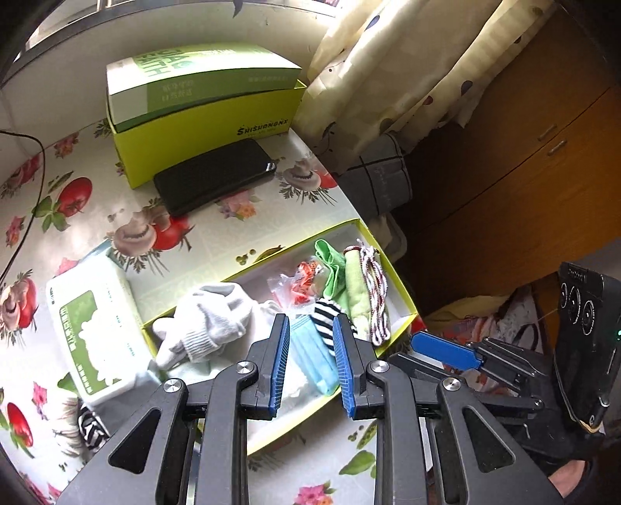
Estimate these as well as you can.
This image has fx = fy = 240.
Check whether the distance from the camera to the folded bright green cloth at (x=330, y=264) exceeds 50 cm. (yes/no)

No.

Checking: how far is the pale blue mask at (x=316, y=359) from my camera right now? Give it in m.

0.22 m.

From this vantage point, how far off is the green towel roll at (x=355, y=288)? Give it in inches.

10 in.

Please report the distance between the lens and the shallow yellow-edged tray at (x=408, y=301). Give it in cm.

29 cm.

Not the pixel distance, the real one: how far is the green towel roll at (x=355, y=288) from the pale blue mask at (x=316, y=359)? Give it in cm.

9 cm.

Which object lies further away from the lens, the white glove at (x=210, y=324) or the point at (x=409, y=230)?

The point at (x=409, y=230).

